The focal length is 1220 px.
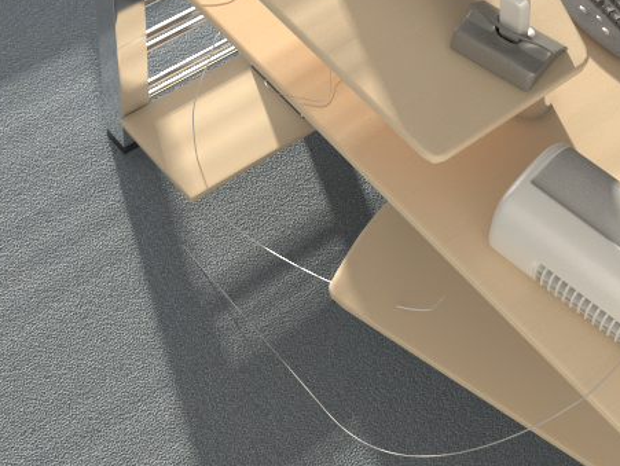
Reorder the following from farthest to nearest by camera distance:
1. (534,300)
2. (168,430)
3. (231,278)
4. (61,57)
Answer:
(61,57), (231,278), (168,430), (534,300)

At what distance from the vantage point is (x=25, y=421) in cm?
240

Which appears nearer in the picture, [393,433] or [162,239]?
[393,433]

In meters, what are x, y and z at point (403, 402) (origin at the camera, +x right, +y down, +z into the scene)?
(0.19, 0.34, 2.48)

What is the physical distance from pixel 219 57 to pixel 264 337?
68 cm

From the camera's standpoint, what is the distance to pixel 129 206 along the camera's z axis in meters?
2.70

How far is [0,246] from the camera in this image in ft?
8.57

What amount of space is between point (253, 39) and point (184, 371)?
0.78 meters

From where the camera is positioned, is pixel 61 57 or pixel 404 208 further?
pixel 61 57

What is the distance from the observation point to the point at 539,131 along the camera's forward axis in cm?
195

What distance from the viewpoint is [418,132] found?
1.73 metres

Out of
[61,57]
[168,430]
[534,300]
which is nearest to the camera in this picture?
[534,300]

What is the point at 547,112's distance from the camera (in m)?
1.98

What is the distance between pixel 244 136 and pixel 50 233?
0.46 m

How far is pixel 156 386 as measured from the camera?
8.07ft

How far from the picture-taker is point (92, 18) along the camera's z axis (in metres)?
2.99

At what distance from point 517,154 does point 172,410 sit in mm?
919

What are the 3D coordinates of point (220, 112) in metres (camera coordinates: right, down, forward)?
(-0.20, -0.27, 2.68)

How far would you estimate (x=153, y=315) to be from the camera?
2.55 m

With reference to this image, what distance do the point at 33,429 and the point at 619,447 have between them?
1.10 m

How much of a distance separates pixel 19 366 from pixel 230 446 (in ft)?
1.48

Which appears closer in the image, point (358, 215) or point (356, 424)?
point (356, 424)

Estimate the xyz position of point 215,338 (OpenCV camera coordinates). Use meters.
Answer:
(-0.19, 0.22, 2.53)
